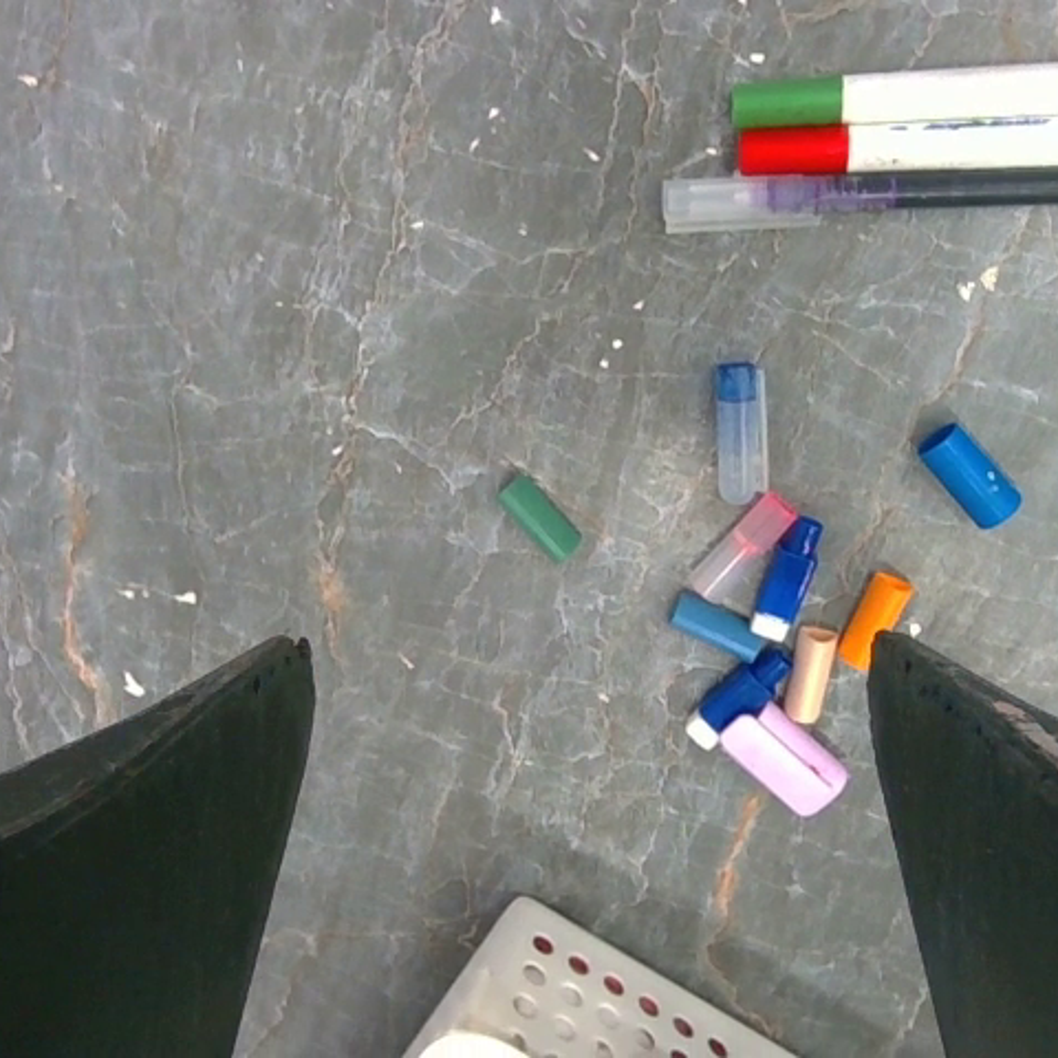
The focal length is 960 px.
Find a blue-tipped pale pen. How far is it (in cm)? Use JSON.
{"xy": [737, 375], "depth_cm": 28.4}
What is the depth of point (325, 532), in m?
0.333
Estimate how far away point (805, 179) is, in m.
0.268
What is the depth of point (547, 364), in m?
0.303
